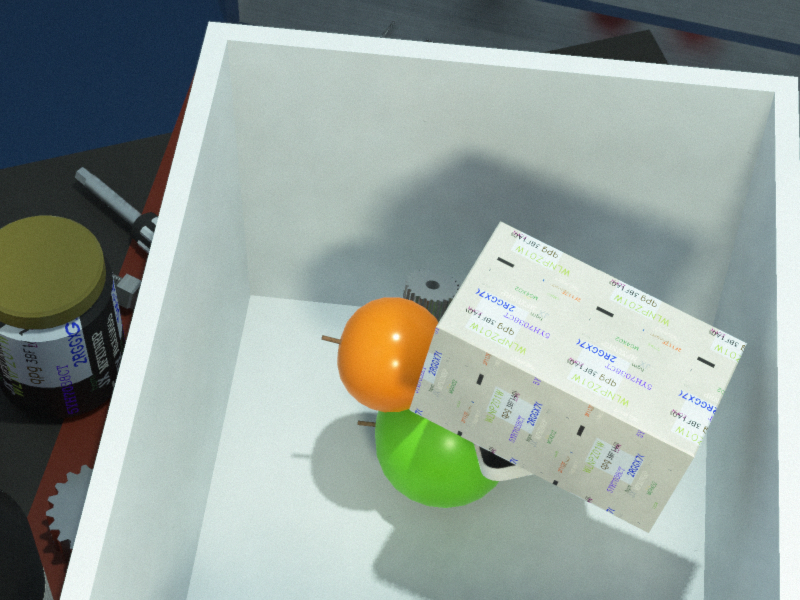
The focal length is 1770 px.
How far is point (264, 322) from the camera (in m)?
1.064
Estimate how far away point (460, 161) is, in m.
0.955
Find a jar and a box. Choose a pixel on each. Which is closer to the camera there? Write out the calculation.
Jar: at (57, 318), depth ≈ 94.9 cm
Box: at (575, 376), depth ≈ 79.7 cm
Compare the depths: 79.7 < 94.9
Closer to the camera: box
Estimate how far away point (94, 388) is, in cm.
100.8
